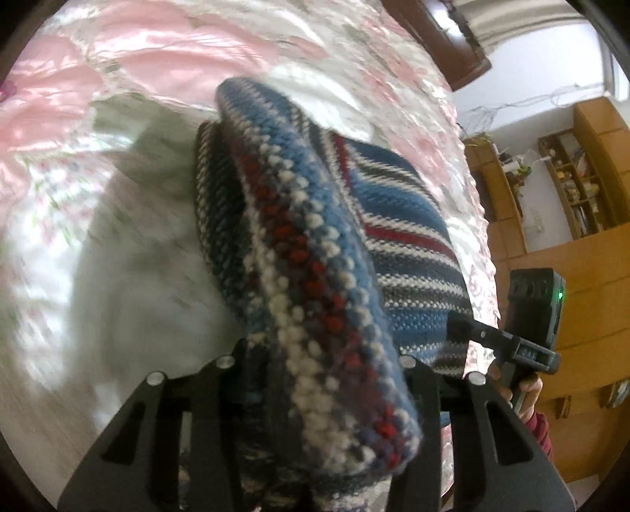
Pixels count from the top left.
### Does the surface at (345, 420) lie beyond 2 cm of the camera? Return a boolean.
true

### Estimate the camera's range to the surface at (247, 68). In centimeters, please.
17.2

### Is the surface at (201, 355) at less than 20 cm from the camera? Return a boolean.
true

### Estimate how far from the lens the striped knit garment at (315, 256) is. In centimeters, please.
7.0

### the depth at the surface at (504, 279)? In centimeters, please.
141.1

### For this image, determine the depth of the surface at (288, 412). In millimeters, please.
61

